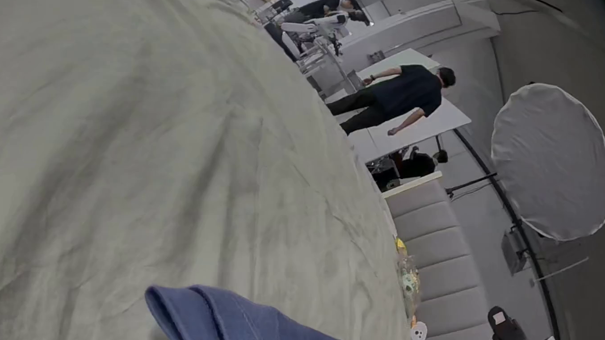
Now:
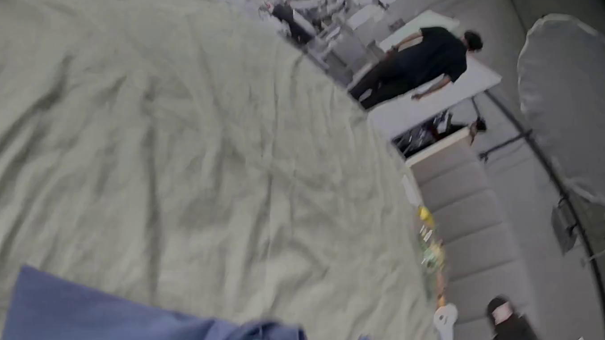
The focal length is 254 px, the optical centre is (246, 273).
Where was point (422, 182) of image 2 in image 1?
[396, 215]
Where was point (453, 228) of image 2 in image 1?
[422, 258]
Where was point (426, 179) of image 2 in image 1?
[399, 212]
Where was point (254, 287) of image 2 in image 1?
[345, 318]
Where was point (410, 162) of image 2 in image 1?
[385, 195]
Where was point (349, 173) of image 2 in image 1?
[362, 215]
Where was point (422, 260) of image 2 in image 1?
[402, 283]
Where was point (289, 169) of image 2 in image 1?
[341, 217]
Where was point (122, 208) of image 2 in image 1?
[288, 258]
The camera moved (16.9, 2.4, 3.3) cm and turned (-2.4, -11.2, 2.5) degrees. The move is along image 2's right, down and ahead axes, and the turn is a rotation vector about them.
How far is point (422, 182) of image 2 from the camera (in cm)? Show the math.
Same point in image 1: (396, 215)
Lens distortion: too large to triangulate
Estimated depth ≈ 94.0 cm
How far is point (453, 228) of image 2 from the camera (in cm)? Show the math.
Same point in image 1: (422, 258)
Lens distortion: too large to triangulate
Estimated depth ≈ 78.0 cm
